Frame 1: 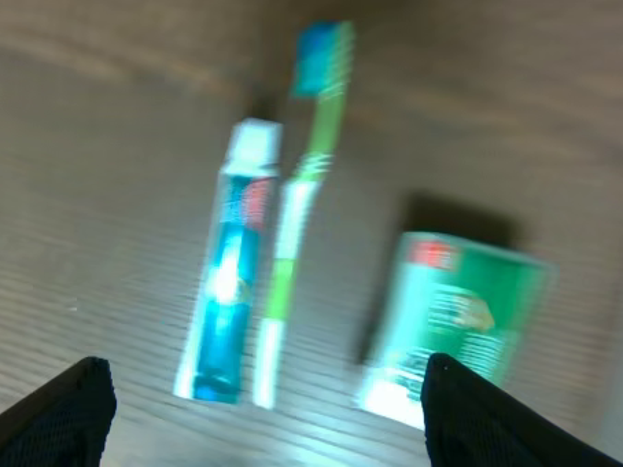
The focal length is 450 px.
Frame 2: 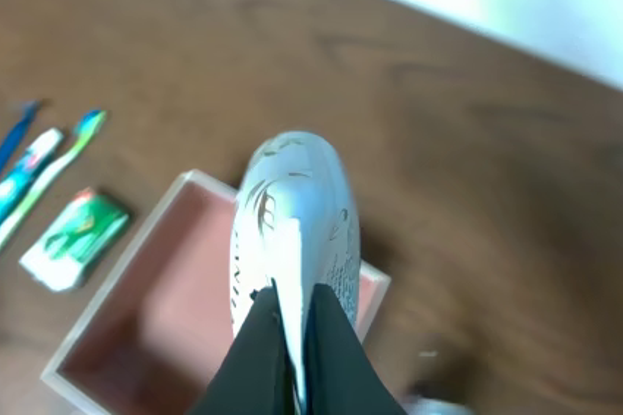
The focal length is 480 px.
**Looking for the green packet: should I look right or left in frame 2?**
left

